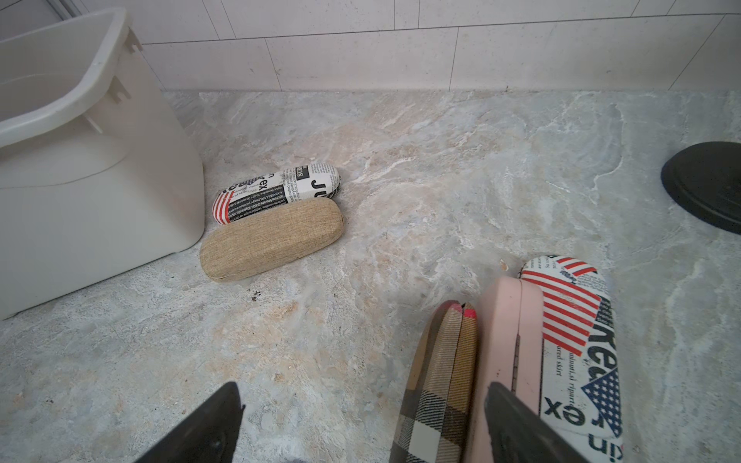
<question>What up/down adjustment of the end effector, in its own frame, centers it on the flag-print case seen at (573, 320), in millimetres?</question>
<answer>down 48</answer>
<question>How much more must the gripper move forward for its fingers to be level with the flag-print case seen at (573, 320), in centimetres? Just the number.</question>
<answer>9.1</answer>
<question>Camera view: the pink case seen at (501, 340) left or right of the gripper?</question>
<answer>right</answer>
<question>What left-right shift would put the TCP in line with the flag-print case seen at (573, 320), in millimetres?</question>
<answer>right 162</answer>
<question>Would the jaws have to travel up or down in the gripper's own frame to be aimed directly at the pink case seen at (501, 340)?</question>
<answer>down</answer>
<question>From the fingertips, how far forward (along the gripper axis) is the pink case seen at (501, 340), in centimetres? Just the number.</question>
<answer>6.1</answer>
